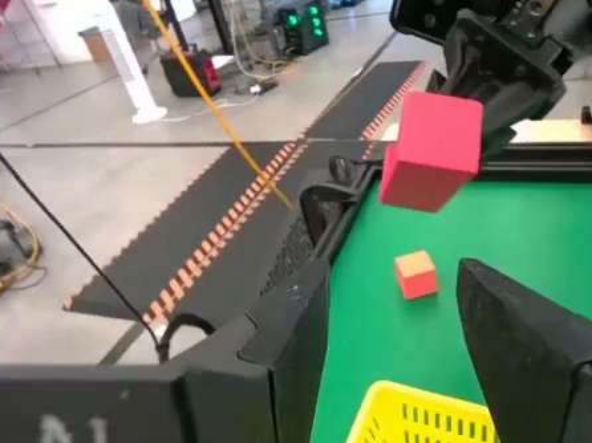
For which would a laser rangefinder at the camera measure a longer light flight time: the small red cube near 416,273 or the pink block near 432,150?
The small red cube
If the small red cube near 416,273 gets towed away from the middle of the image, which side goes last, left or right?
Left
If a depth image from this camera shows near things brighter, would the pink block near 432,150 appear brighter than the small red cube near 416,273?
Yes
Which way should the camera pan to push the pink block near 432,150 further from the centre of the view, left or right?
Left
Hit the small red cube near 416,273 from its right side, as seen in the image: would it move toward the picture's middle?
Yes
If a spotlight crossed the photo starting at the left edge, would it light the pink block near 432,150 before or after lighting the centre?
After
